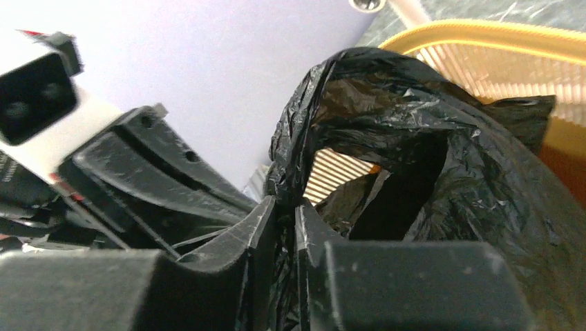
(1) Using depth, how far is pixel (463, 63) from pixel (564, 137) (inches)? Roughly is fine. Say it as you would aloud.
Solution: Four inches
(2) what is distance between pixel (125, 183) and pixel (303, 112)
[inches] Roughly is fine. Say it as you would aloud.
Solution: Four inches
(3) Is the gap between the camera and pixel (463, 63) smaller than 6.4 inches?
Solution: No
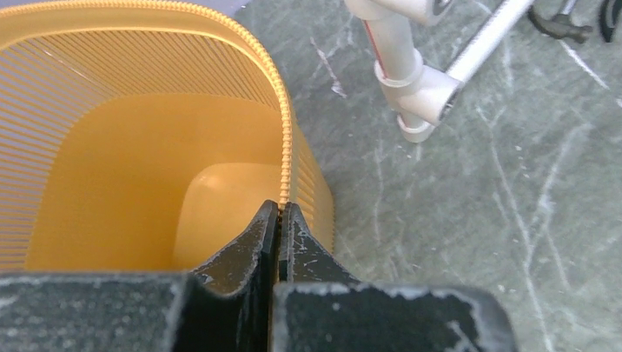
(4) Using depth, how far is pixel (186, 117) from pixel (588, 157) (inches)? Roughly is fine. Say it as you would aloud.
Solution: Fifteen inches
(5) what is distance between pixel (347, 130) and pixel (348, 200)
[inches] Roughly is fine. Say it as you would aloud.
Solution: Three inches
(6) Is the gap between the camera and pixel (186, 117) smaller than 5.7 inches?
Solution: No
